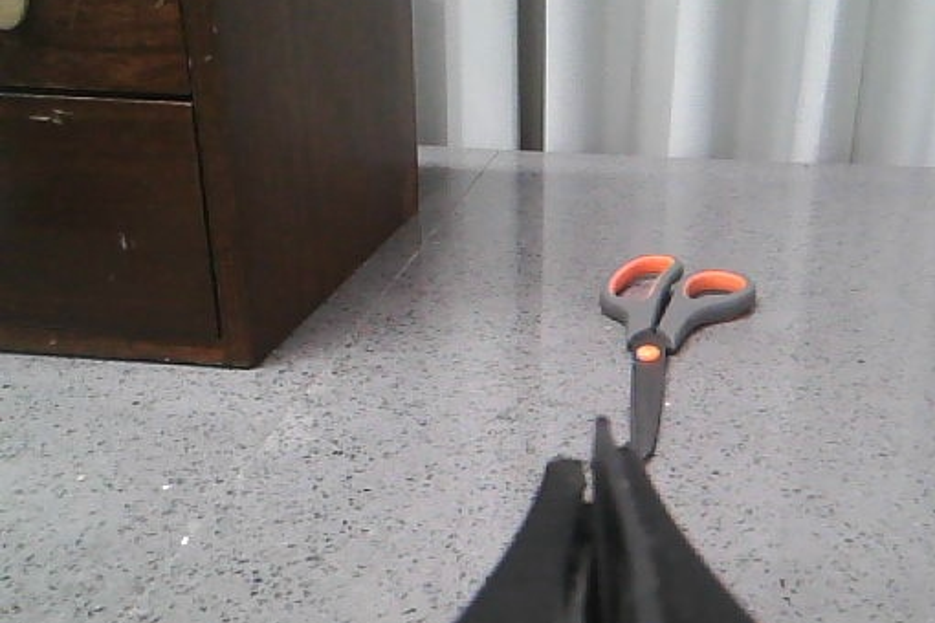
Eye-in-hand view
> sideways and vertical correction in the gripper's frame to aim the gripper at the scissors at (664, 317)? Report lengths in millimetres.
35 to the right and 100 down
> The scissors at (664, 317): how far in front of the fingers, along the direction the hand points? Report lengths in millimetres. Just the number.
303
